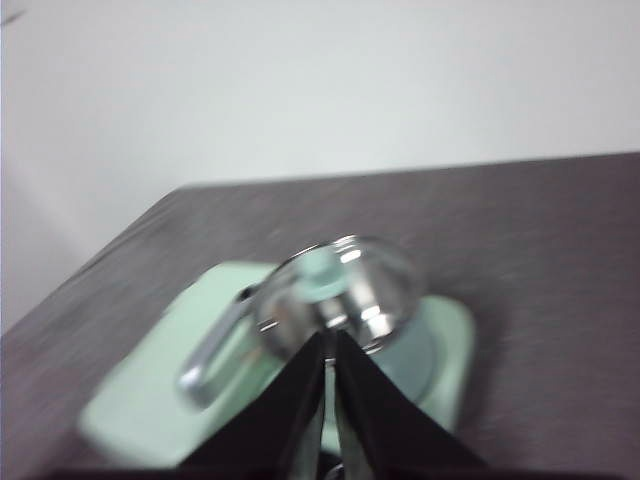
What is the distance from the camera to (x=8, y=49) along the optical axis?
1056 millimetres

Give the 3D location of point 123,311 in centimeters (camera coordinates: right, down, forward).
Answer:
(-34.3, 12.3, 76.0)

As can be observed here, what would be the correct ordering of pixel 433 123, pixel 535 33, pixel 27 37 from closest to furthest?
1. pixel 535 33
2. pixel 433 123
3. pixel 27 37

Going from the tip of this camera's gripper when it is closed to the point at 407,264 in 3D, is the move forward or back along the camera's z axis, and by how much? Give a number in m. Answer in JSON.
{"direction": "forward", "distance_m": 0.274}

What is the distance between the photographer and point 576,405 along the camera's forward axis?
0.399m

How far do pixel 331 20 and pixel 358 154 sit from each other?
0.805 ft

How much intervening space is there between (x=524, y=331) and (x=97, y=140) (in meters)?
1.106

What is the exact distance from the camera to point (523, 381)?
43.2cm

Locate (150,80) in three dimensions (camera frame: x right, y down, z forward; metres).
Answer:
(-0.376, -0.335, 0.959)

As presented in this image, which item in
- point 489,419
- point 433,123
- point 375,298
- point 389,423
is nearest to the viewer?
point 389,423

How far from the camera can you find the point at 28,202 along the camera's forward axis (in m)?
1.421

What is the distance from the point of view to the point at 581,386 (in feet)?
1.346

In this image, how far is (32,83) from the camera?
1.106 metres

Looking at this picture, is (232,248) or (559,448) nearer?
(559,448)

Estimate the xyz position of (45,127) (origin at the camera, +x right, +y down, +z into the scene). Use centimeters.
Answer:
(-75.7, -29.8, 121.3)

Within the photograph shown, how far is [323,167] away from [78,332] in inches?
21.10

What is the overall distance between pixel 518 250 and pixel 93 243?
1.430 m

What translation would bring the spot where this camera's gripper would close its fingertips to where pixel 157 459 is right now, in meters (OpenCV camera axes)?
(-0.148, 0.161, 0.267)

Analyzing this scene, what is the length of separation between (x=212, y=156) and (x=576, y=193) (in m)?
0.749

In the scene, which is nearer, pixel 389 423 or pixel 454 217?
pixel 389 423

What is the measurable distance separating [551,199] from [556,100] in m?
0.151

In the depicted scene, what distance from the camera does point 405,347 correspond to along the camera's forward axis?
358 mm

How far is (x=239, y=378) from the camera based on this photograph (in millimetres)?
441

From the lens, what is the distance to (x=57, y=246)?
1.510 metres

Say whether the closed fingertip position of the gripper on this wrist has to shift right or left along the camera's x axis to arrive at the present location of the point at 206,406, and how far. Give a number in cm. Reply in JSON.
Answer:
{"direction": "left", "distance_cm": 11.2}

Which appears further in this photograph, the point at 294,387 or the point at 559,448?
the point at 559,448

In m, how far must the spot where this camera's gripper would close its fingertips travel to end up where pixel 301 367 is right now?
0.025
